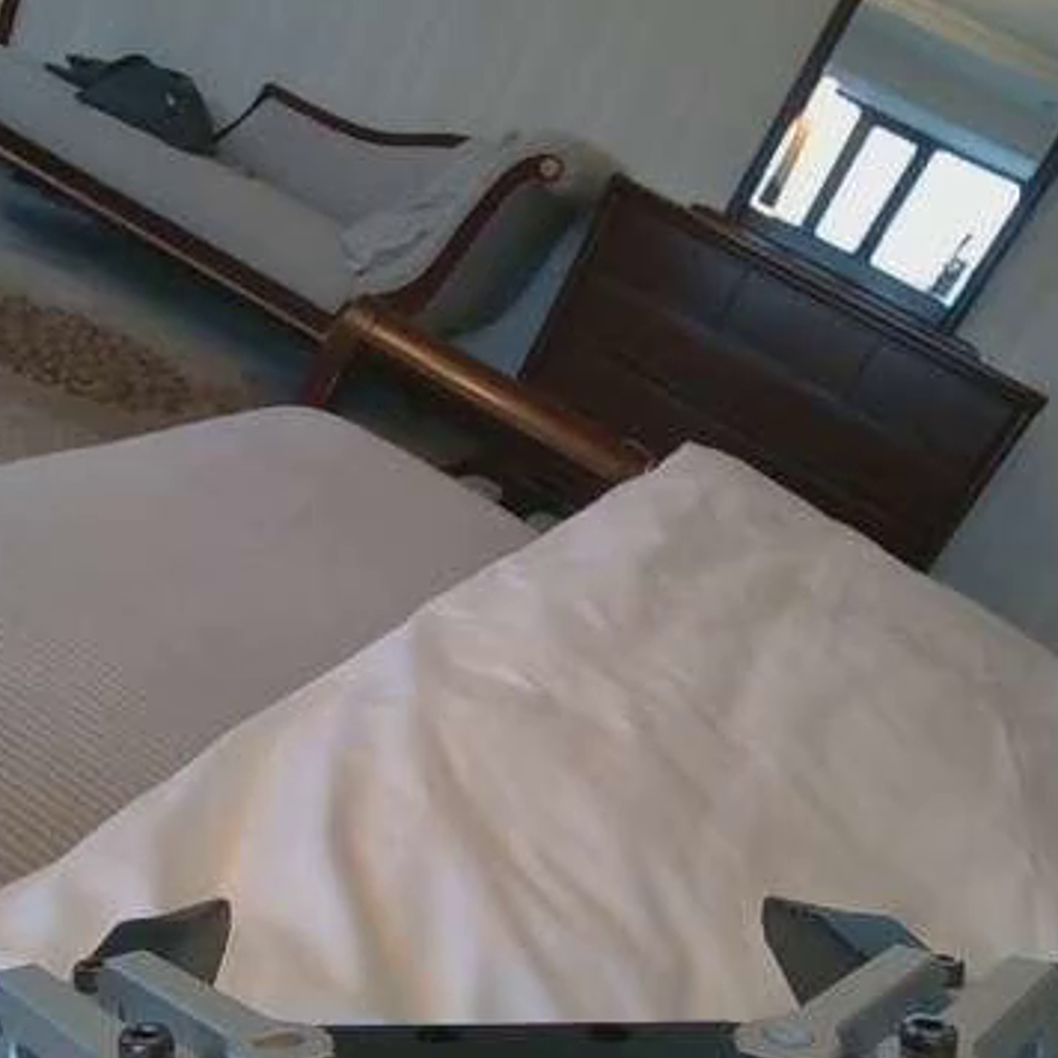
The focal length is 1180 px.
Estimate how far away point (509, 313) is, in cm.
343.5
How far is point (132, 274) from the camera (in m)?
3.370
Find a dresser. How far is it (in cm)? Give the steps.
Position in the image: (685, 334)
Edge pixels: (570, 275), (981, 491)
Span in pixels = sqrt((981 - 570)^2 + (491 - 275)^2) = 464 px
Actual span: about 113.6 cm
Depth = focal length * actual span / span in pixels = 1180 * 113.6 / 464 = 288.9 cm
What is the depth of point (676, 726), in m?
0.724
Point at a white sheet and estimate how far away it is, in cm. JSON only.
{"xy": [699, 705], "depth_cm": 77.7}
